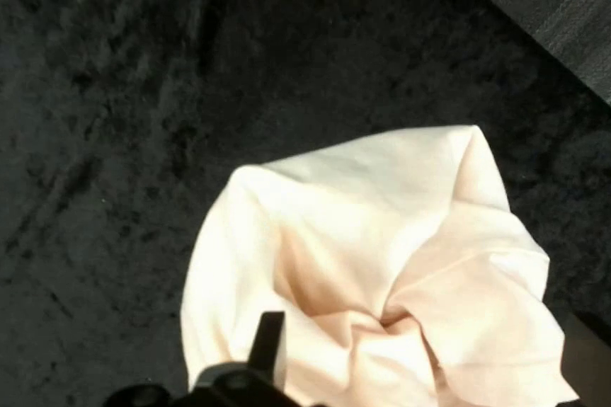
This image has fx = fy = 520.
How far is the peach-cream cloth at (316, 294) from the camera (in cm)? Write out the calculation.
True size ≈ 16.6 cm
Opposite edges: (182, 303), (545, 281)
Size in the image = √((545 − 182)² + (303 − 281)²) = 364 px
Depth = focal length × true size ÷ size in the image = 520 × 16.6 ÷ 364 = 23.7 cm
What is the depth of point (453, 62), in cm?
26.4
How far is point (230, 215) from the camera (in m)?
0.232
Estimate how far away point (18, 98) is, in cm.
26.6
